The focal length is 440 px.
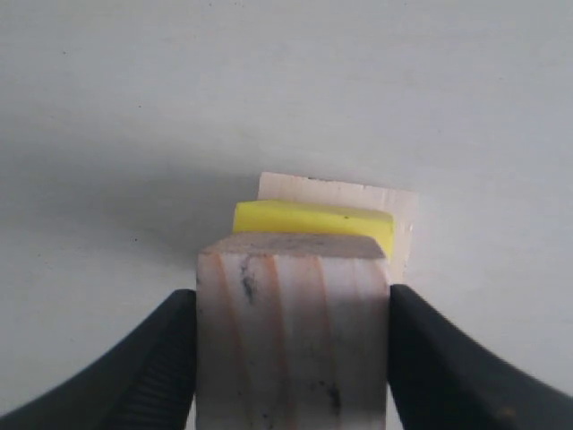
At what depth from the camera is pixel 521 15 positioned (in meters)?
0.28

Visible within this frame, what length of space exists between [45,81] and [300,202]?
0.828 ft

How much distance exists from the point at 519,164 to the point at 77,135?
1.038ft

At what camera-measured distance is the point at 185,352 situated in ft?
0.33

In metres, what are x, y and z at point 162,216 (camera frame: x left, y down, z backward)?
(0.092, 0.014, -0.331)

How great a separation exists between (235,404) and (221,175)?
0.858ft

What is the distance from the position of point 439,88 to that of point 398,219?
4.67 inches

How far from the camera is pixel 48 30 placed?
1.151ft

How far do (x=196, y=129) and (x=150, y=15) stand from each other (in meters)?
0.09

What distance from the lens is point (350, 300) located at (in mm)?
103

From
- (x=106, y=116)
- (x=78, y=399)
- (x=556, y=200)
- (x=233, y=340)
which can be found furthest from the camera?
(x=106, y=116)

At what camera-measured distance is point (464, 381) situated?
2.81 inches

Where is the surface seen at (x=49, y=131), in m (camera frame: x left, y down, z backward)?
(0.185, -0.053, -0.351)

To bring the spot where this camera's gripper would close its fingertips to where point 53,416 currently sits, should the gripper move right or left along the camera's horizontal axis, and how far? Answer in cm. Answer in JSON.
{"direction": "left", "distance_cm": 3.5}

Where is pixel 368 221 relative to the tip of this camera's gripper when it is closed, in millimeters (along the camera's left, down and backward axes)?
(-29, -25, -40)

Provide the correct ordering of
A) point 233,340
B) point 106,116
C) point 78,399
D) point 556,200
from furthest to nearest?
1. point 106,116
2. point 556,200
3. point 233,340
4. point 78,399

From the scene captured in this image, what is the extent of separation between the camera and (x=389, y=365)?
0.350 feet

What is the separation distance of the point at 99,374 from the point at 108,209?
0.28 meters

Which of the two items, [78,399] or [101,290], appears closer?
[78,399]

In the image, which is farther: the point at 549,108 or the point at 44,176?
the point at 44,176

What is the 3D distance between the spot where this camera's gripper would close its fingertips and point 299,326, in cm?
2.8

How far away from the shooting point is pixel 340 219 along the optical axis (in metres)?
0.16

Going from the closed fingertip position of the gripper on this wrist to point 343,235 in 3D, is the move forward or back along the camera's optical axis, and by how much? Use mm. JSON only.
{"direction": "forward", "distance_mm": 34}

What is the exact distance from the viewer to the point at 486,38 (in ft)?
0.92

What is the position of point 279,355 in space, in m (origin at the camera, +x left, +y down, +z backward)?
(0.001, 0.029, -0.082)

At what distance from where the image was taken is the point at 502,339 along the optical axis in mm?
280
